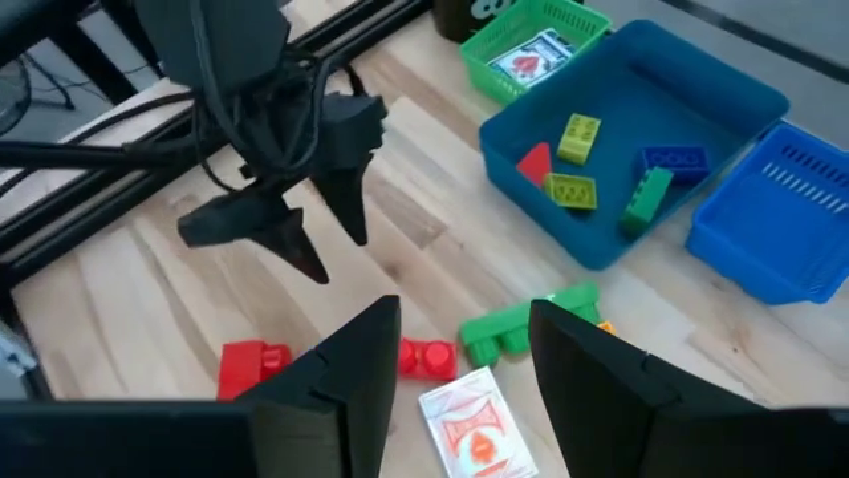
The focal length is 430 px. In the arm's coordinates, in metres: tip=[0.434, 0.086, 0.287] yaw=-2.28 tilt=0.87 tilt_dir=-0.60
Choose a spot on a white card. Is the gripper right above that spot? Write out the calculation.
White card: pixel (463, 418)
Spot straight below the gripper: (482, 426)
Gap right in the picture ≈ -0.014 m
Gap up in the picture ≈ 0.006 m
Picture right, in the arm's axes = (cos(yaw), sin(yaw)) = (cos(-2.28), sin(-2.28)) = (-0.651, -0.759)
Picture up, in the arm's axes = (-sin(yaw), cos(yaw)) = (0.759, -0.651)
Move = gap right × picture right + gap up × picture up = -0.014 × (-0.651, -0.759) + 0.006 × (0.759, -0.651) = (0.014, 0.007) m
Target = tip + move = (0.434, 0.086) + (0.014, 0.007) = (0.448, 0.093) m
Length of the move = √(0.014² + 0.007²) = 0.016 m
Lined up (within 0.02 m)? 0.016 < 0.02, so yes
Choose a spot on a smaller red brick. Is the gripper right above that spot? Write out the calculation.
Smaller red brick: pixel (427, 357)
Spot straight below the gripper: (482, 426)
Gap right in the picture ≈ -0.041 m
Gap up in the picture ≈ 0.051 m
Picture right, in the arm's axes = (cos(yaw), sin(yaw)) = (cos(-2.28), sin(-2.28)) = (-0.651, -0.759)
Picture up, in the arm's axes = (-sin(yaw), cos(yaw)) = (0.759, -0.651)
Move = gap right × picture right + gap up × picture up = -0.041 × (-0.651, -0.759) + 0.051 × (0.759, -0.651) = (0.065, -0.002) m
Target = tip + move = (0.434, 0.086) + (0.065, -0.002) = (0.499, 0.084) m
Length of the move = √(0.065² + (-0.002)²) = 0.065 m
Lined up (within 0.02 m)? 0.065 ≥ 0.02, so no
